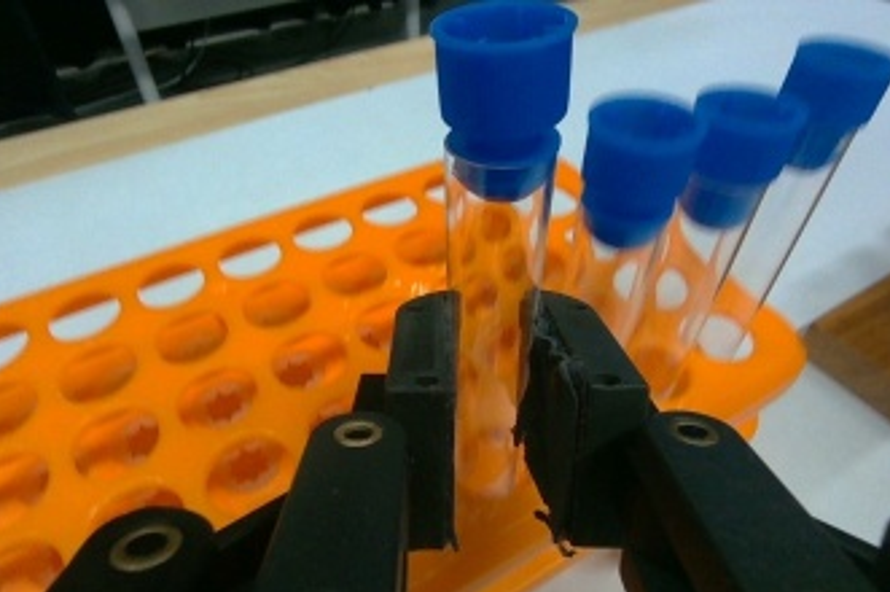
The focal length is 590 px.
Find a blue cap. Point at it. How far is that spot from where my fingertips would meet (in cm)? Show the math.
Where the fingertips would meet: pixel (485, 362), depth ≈ 11.4 cm
Blue cap: pixel (643, 135), depth ≈ 8.3 cm
Forward = object depth − fingertip depth = 8.3 − 11.4 = -3.1 cm
Right of the fingertips ≈ 2.0 cm
Down from the fingertips ≈ -3.4 cm
Distance = √(forward² + right² + down²) = √((-3.1)² + 2.0² + (-3.4)²) = 5.0 cm
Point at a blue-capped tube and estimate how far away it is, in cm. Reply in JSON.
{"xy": [754, 119], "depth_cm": 8.8}
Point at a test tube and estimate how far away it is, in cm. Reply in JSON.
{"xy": [504, 41], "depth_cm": 5.7}
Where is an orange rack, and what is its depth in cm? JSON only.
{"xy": [133, 391], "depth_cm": 13.5}
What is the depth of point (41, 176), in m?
0.315
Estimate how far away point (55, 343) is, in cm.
14.6
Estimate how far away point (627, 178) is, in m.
0.082
